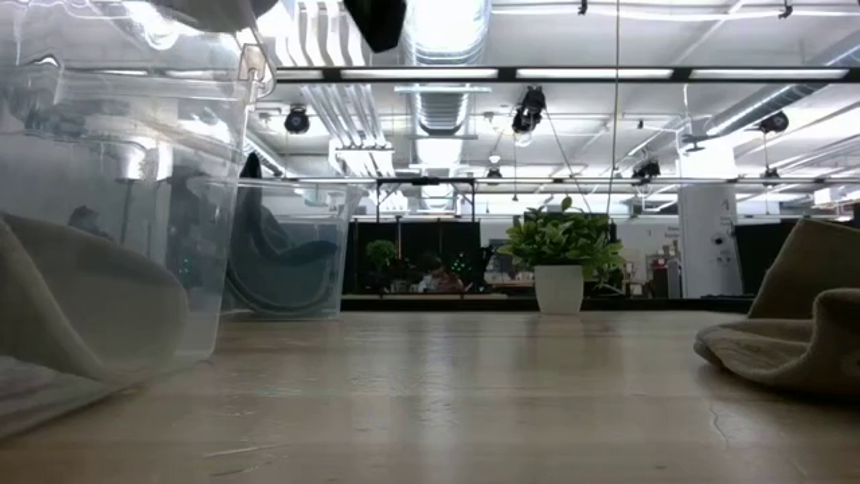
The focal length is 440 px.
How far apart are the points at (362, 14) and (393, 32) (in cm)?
3.8
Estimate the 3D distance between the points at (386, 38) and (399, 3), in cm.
2.5
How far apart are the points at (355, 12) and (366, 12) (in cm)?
1.0
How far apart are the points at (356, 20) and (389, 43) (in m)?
0.037
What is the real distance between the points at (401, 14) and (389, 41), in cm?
2.4
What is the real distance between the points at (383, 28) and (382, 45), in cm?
1.6
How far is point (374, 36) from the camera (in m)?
0.337
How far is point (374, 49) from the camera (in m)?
0.336
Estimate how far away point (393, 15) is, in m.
0.307
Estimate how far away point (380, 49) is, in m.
0.332
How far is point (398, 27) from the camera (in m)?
0.321
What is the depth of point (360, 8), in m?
0.345
